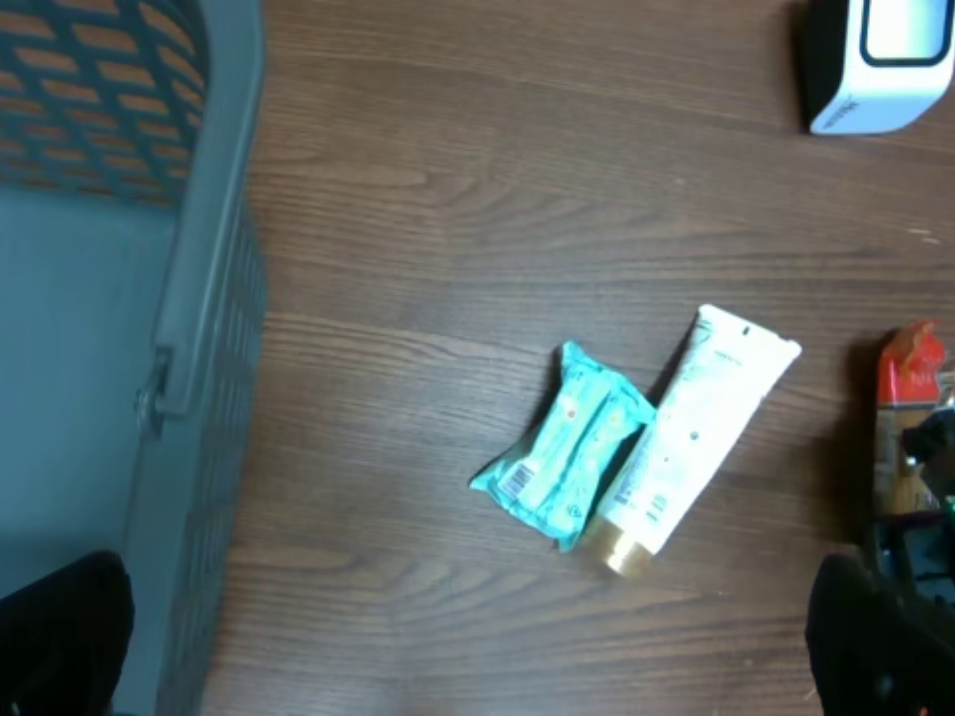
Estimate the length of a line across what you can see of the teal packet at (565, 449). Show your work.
Physical size ≈ 12.3 cm
Edges: (519, 518), (618, 372)
Apparent size = √((618 − 519)² + (518 − 372)²) = 176 px
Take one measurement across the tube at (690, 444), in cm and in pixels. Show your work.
Physical size ≈ 20.4 cm
Edges: (624, 576), (752, 324)
Apparent size = √((752 − 624)² + (576 − 324)²) = 283 px
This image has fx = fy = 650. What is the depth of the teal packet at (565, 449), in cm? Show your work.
Depth = focal length × physical size / apparent size = 650 × 12.3 / 176 = 45.4 cm
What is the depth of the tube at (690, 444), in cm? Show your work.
Depth = focal length × physical size / apparent size = 650 × 20.4 / 283 = 46.9 cm
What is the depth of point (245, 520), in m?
0.448
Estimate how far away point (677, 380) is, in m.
0.466
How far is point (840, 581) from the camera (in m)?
0.084
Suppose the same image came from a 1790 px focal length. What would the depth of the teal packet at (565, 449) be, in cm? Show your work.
Depth = focal length × physical size / apparent size = 1790 × 12.3 / 176 = 125.1 cm
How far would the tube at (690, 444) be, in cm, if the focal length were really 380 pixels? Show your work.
Depth = focal length × physical size / apparent size = 380 × 20.4 / 283 = 27.4 cm
